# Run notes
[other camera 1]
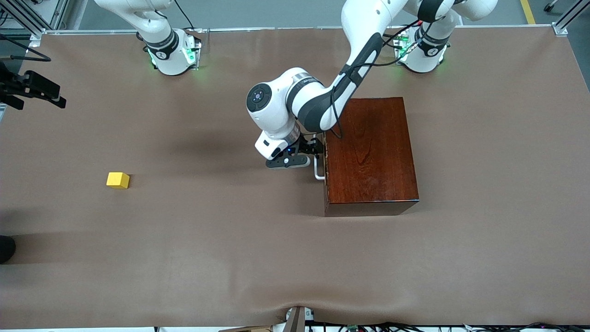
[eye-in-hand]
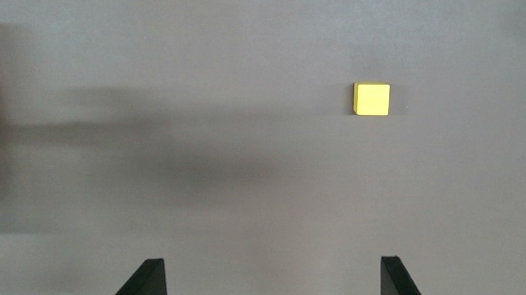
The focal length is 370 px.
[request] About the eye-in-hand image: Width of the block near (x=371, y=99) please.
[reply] 5.6 centimeters
